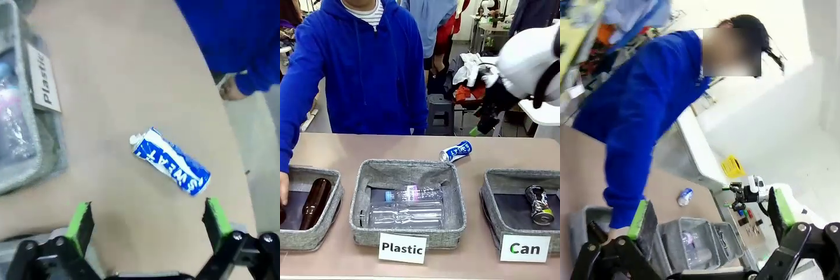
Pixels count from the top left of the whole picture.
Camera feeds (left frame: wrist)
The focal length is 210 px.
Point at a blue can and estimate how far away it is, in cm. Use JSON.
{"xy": [171, 161], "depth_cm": 30.6}
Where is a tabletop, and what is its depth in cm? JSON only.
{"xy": [133, 87], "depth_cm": 36.4}
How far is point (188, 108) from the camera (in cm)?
37.7
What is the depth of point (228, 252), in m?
0.08
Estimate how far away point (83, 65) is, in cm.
35.5
